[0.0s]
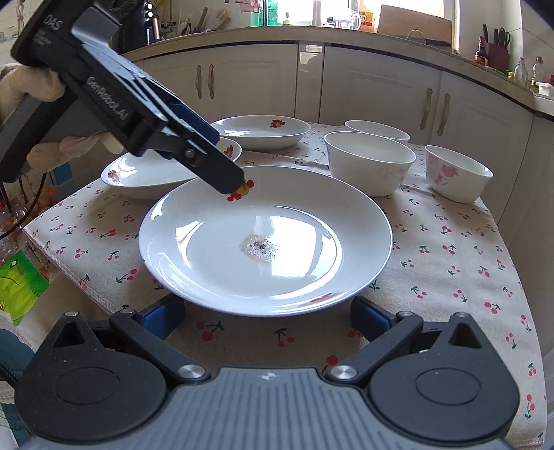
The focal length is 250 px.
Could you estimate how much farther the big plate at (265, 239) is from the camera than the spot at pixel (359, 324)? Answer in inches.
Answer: 2.9 inches
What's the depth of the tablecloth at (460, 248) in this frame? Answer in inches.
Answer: 8.1 inches
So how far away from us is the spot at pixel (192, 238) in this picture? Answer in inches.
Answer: 7.2 inches
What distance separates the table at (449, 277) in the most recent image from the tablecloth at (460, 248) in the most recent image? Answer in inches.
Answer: 2.1 inches
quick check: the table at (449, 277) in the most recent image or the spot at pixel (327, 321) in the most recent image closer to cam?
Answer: the spot at pixel (327, 321) in the most recent image
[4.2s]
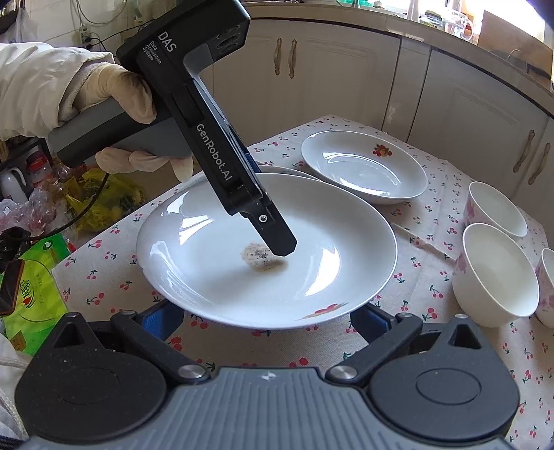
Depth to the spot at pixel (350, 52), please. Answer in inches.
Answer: 23.1 inches
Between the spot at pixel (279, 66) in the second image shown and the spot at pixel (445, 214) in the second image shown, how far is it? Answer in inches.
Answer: 29.8 inches
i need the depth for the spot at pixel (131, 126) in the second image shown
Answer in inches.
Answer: 6.0 inches
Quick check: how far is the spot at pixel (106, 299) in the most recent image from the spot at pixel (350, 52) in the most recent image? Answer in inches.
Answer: 32.1 inches
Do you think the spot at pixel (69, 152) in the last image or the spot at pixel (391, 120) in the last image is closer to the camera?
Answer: the spot at pixel (69, 152) in the last image
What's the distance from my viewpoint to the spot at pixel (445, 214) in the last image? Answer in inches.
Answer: 11.7 inches
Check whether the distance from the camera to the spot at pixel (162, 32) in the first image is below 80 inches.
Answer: yes
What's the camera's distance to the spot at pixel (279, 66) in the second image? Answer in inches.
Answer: 29.7 inches
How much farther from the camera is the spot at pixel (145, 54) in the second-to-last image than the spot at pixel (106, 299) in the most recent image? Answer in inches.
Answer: 25.4 inches
